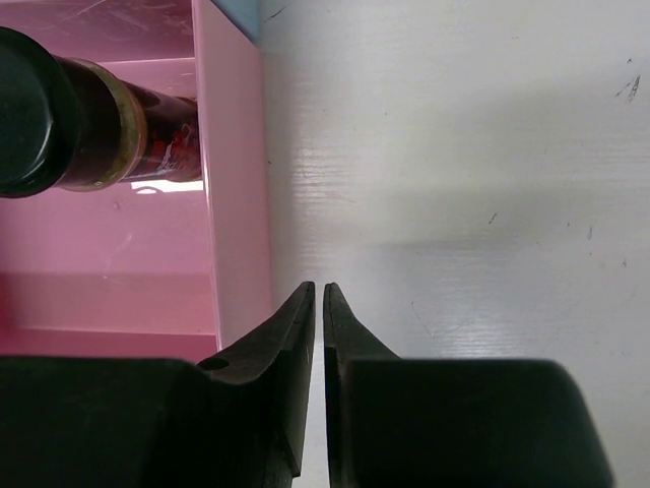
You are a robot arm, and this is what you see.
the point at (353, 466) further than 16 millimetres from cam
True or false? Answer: true
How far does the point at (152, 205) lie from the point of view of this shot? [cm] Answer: It's about 20.6 centimetres away.
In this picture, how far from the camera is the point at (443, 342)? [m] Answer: 0.208 metres or so.
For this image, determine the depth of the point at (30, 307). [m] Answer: 0.225 metres.
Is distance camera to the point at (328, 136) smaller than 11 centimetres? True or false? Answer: false
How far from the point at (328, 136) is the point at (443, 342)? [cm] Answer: Estimated: 12.0 centimetres.
